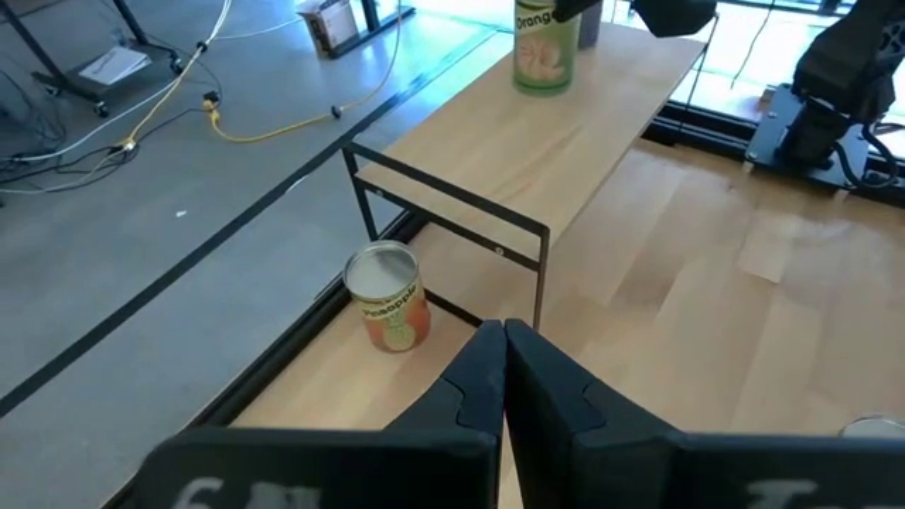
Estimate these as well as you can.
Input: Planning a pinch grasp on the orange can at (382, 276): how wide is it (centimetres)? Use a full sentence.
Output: The span of the orange can at (382, 276) from edge to edge is 5.8 centimetres.
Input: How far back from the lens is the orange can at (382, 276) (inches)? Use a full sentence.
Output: Looking through the camera, the orange can at (382, 276) is about 16.3 inches away.
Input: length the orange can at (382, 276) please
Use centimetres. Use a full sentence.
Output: The physical length of the orange can at (382, 276) comes to roughly 11.4 centimetres.
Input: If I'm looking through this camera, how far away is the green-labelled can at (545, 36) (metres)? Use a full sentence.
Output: Along the camera's viewing axis, the green-labelled can at (545, 36) is 0.460 metres out.
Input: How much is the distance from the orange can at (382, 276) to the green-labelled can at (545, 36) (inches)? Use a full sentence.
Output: The distance separating the orange can at (382, 276) and the green-labelled can at (545, 36) is roughly 11.4 inches.
